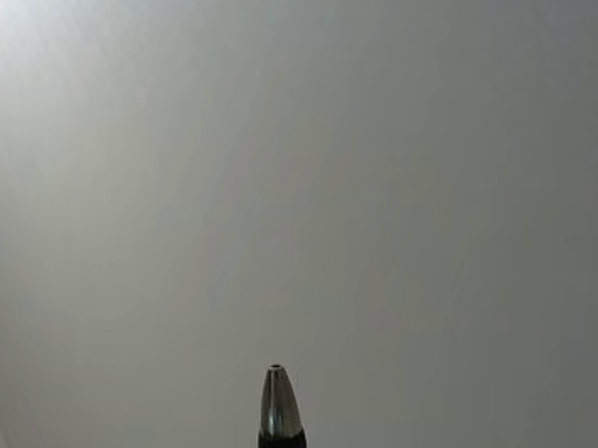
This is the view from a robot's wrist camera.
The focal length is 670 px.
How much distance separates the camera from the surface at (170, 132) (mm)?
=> Looks like 474 mm.
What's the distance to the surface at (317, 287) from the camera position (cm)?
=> Roughly 39.8 cm from the viewpoint.
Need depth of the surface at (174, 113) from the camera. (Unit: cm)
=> Its depth is about 46.8 cm.
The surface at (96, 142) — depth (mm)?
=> Its depth is about 541 mm.
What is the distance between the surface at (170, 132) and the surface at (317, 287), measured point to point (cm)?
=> 16.4 cm or so.
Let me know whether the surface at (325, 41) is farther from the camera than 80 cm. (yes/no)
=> No
